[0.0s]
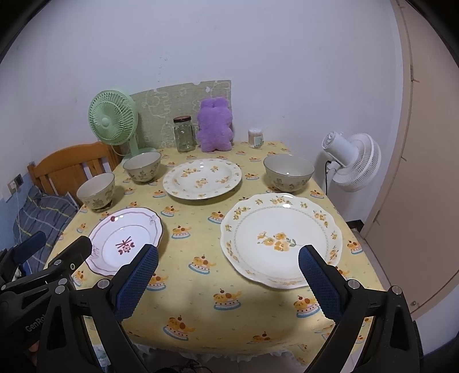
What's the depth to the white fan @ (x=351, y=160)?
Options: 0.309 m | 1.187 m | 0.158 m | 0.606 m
0.606 m
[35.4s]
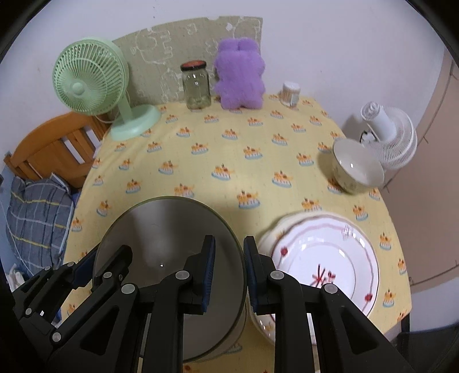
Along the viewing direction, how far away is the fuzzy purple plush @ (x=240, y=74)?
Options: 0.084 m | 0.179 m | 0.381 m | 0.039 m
0.381 m
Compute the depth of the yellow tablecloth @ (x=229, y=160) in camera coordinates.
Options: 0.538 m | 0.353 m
0.353 m
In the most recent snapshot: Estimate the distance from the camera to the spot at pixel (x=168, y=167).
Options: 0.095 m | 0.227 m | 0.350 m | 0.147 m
0.350 m
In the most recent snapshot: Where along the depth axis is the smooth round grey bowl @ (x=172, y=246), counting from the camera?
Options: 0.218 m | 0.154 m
0.154 m
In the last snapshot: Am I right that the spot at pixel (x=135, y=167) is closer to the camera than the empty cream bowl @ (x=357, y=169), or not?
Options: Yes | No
No
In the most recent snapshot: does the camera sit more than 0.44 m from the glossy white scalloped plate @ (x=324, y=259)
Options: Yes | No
No
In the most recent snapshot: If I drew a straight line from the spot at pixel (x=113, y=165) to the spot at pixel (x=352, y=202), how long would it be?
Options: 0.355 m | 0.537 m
0.537 m
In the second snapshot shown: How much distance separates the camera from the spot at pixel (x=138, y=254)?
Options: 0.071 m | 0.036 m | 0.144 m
0.144 m
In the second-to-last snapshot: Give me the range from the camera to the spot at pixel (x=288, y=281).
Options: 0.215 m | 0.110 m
0.215 m
